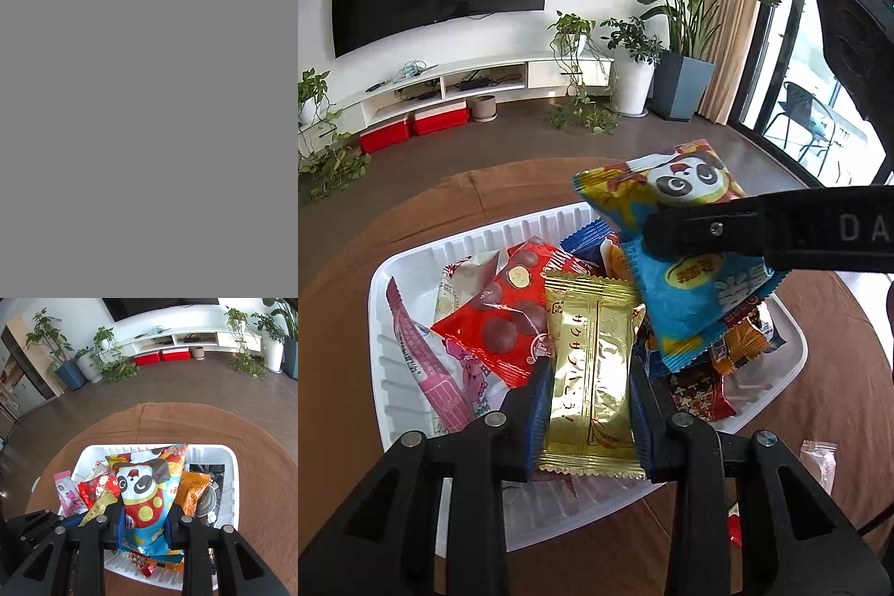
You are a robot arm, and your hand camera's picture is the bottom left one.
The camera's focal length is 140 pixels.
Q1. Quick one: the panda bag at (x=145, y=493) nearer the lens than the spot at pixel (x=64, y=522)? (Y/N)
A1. Y

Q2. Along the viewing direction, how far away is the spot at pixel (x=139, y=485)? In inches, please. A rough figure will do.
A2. 4 in

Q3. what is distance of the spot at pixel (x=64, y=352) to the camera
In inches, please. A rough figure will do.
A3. 63 in

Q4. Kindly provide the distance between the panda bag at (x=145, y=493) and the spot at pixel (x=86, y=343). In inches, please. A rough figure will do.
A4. 95 in

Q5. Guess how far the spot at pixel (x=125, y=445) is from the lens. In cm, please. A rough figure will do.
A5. 23 cm

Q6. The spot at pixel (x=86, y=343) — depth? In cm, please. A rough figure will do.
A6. 157 cm

